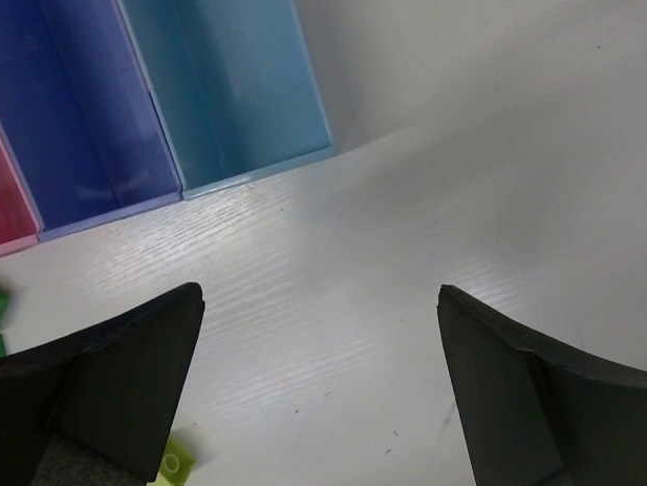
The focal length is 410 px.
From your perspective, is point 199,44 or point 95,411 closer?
point 95,411

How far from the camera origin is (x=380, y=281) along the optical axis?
0.270 metres

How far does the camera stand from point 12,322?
11.39 inches

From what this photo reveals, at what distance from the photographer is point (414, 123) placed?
0.249m

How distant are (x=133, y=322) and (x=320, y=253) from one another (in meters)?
0.171

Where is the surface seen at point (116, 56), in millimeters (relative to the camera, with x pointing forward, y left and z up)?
(248, 125, 113)

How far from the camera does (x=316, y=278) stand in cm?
27.2

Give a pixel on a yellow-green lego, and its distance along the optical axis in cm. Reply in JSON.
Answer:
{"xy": [173, 468], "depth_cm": 28.6}

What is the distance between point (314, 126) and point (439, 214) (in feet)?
0.315

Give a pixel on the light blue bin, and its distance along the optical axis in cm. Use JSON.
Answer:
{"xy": [236, 87], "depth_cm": 24.9}

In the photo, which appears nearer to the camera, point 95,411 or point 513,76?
point 95,411

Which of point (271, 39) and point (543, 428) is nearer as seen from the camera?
point (543, 428)

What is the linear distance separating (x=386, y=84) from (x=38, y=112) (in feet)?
0.629

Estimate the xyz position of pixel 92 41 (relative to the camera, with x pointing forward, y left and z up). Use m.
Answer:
(0.247, 0.138, 0.121)

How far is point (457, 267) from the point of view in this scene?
0.870ft

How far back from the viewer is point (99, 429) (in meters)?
0.087

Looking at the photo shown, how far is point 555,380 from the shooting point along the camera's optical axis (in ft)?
0.226

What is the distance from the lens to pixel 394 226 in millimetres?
262

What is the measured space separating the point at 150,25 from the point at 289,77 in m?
0.079
